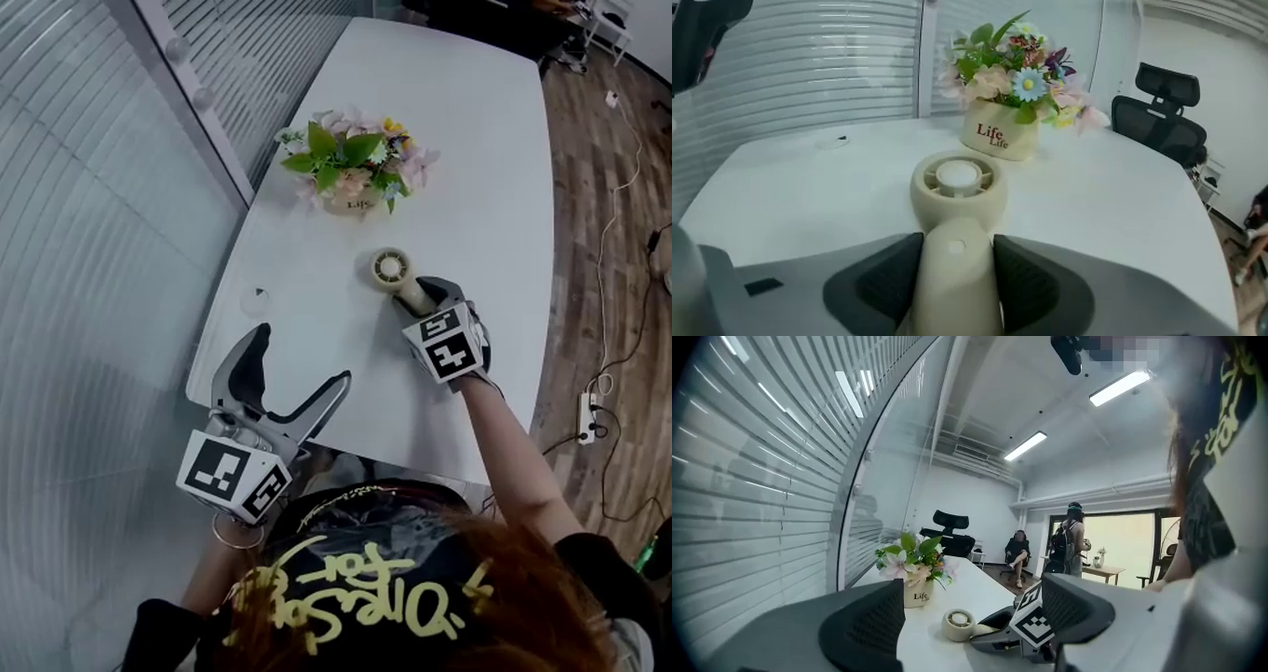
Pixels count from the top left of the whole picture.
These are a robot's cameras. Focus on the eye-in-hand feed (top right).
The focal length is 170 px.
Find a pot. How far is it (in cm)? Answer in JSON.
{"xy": [999, 137], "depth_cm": 24.0}
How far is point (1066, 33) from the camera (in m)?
0.587
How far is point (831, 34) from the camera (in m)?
0.244
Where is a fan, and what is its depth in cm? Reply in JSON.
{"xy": [959, 190], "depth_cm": 10.3}
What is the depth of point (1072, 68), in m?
0.200
